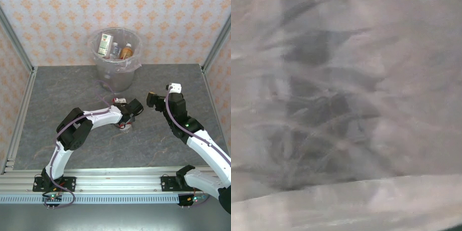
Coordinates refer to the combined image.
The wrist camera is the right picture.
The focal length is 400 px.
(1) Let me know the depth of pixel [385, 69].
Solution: Approximately 107 millimetres
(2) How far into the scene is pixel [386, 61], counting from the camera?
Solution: Approximately 107 millimetres
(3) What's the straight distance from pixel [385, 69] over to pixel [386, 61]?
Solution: Approximately 2 millimetres
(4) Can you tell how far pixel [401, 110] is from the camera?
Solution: Approximately 106 millimetres
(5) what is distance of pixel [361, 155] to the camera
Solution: Approximately 103 millimetres
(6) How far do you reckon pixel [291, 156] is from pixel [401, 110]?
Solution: Approximately 31 millimetres
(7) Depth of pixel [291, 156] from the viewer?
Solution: Approximately 102 millimetres
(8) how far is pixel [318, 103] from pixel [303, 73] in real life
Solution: Approximately 9 millimetres
